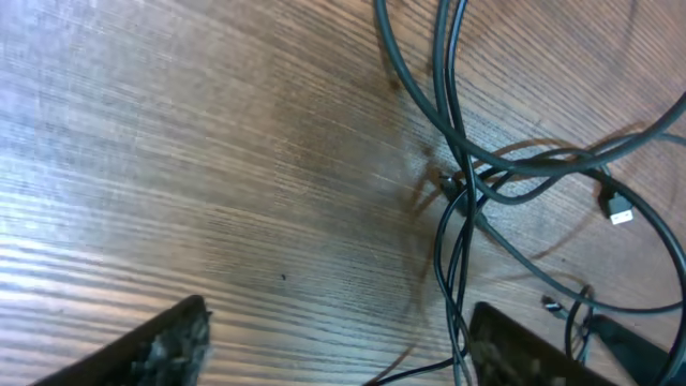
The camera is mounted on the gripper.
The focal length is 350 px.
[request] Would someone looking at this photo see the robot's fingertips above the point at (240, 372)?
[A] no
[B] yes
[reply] B
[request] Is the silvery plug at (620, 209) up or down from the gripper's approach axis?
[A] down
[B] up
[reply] A
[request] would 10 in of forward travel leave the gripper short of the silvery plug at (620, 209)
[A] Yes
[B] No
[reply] B
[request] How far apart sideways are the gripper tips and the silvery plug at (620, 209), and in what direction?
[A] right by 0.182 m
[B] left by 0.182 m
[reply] A
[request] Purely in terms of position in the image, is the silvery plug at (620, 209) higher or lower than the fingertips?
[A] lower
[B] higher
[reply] B
